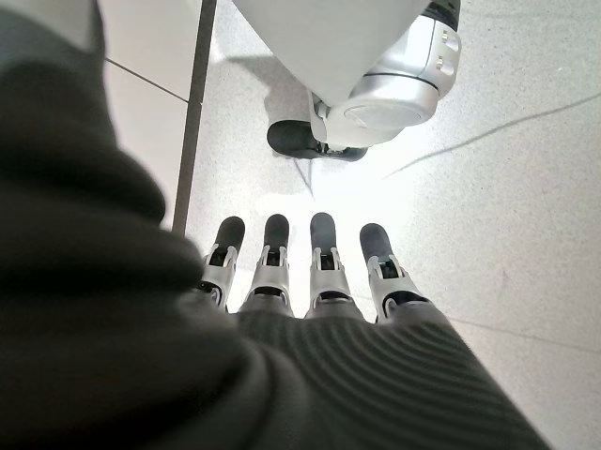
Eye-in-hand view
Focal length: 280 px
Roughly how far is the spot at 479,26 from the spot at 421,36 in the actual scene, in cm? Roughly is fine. It comes to 42 cm.
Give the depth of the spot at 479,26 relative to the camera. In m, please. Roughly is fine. That's 0.46 m.
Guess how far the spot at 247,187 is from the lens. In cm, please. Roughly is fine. Around 56 cm.
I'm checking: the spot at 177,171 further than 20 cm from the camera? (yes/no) Yes.
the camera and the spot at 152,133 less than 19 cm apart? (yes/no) No.
